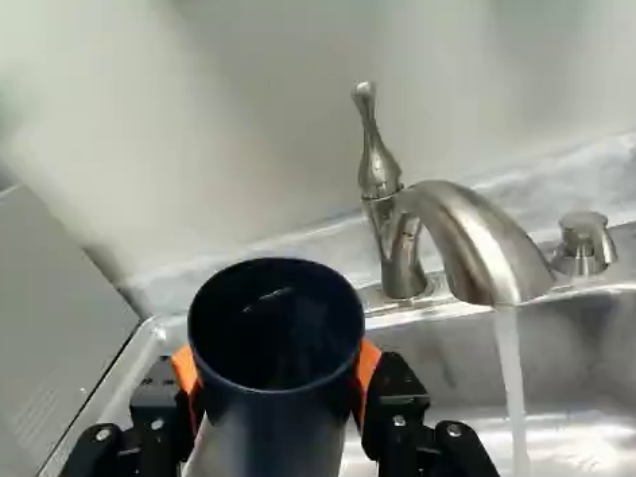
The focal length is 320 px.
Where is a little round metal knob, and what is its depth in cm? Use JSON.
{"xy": [584, 243], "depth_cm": 34.9}
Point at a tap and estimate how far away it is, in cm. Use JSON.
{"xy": [479, 237], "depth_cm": 18.6}
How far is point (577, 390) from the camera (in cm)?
40.3
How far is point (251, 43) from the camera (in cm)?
39.0
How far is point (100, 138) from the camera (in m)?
0.489
